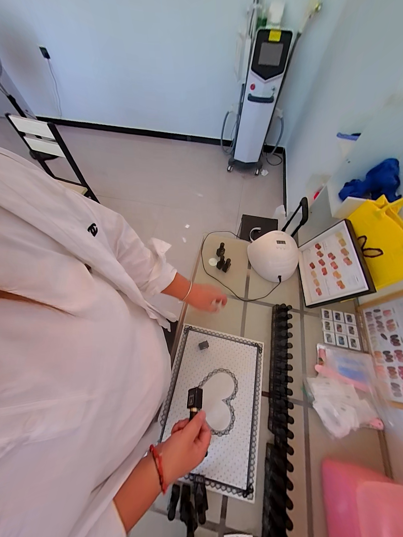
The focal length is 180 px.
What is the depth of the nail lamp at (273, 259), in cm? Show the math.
Opposite edges: (274, 230), (274, 282)
Actual size ≈ 22.5 cm
Apparent size = 282 - 230 = 52 px
Depth = focal length * actual size / apparent size = 180 * 22.5 / 52 = 77.9 cm
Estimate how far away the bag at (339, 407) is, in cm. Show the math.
Opposite edges: (307, 377), (343, 437)
Actual size ≈ 21.9 cm
Apparent size = sqrt((343 - 307)^2 + (437 - 377)^2) = 70 px
Depth = focal length * actual size / apparent size = 180 * 21.9 / 70 = 56.3 cm
